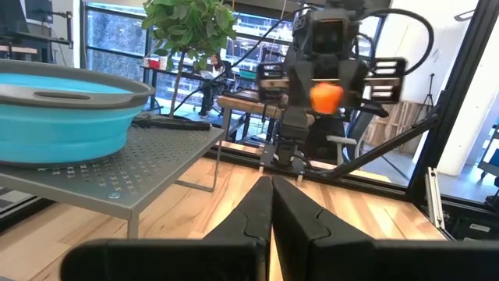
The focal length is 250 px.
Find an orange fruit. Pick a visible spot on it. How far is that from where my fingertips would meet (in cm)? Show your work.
Where the fingertips would meet: at (274, 187), depth ≈ 11.0 cm
Orange fruit: at (326, 97), depth ≈ 25.9 cm
Ahead = object depth - fingertip depth = 25.9 - 11.0 = 14.9 cm
Right of the fingertips ≈ 6.7 cm
Down from the fingertips ≈ -6.6 cm
Distance = √(ahead² + right² + down²) = √(14.9² + 6.7² + (-6.6)²) = 17.6 cm
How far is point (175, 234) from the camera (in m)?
0.387
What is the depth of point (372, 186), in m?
0.687
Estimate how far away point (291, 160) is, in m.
0.692
